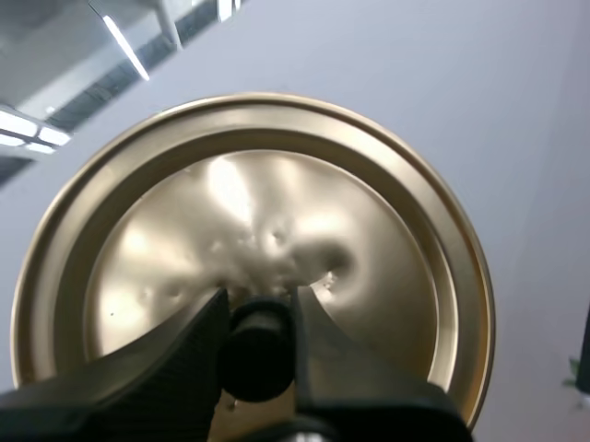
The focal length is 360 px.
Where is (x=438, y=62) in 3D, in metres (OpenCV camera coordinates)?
(0.169, -0.195, 0.439)

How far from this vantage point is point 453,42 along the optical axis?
0.44 meters

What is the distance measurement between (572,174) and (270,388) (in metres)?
0.55

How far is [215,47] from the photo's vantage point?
46.4 centimetres

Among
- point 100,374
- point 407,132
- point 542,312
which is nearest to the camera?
point 100,374

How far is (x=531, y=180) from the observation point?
18.70 inches

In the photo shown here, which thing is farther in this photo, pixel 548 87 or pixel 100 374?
pixel 548 87

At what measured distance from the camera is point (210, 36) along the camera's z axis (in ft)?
1.53

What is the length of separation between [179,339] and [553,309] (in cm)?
58.4

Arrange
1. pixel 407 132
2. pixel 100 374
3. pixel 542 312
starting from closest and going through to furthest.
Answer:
1. pixel 100 374
2. pixel 407 132
3. pixel 542 312

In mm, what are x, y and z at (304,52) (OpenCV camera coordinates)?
(4, -217, 463)

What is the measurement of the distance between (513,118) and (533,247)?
0.18 metres

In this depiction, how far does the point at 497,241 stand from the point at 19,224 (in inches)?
24.01

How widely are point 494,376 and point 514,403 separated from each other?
6.1cm

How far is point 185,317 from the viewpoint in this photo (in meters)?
0.10

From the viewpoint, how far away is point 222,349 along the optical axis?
0.363 ft

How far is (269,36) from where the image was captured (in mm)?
465

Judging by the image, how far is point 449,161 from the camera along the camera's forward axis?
1.466 ft

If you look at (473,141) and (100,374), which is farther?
(473,141)

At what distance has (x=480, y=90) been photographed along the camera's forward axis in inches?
17.56

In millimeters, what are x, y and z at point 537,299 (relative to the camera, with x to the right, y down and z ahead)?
(332, 113, 499)

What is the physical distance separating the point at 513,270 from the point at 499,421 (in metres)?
0.22
